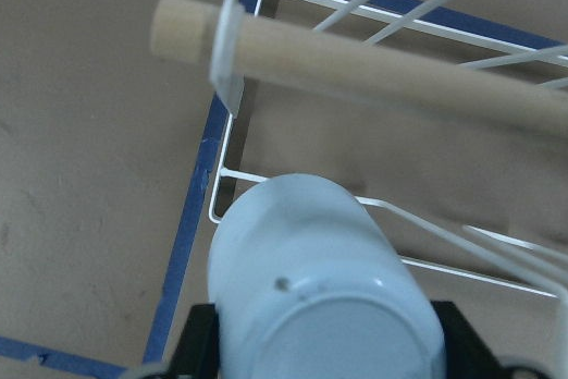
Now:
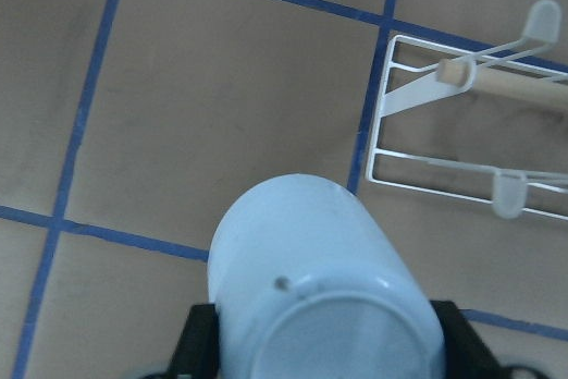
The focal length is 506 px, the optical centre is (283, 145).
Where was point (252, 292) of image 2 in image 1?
moved
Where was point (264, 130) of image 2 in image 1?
[50, 130]
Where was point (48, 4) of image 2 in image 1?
out of view
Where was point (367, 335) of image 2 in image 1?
moved
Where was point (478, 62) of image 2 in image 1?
[408, 33]
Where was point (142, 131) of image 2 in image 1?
out of view
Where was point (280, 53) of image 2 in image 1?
[79, 8]
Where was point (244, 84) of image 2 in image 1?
[19, 56]
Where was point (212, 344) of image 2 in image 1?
on the gripper
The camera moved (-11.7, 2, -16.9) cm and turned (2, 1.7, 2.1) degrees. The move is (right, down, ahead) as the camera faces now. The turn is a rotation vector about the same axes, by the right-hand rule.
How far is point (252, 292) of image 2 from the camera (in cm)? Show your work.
In image 1: it moved, so can't triangulate
Estimated depth ≈ 13.3 cm
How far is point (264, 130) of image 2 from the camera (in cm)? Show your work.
In image 1: (50, 130)
Lens distortion: small
Corrected for the turn = (50, 130) rotated by (-2, -1.7, -2.1) degrees = (32, 157)
Shift in x = 32 − 264 = -232 px
Pixels from centre = 32 − 283 = -251 px
Depth = (focal length × move right − pixels from centre × move ahead) ÷ shift = (506 × (-11.7) − (-251) × (-16.9)) ÷ (-232) = (-5920.2 − 4241.9) ÷ (-232) = -10162.1 ÷ (-232) = 43.8 cm
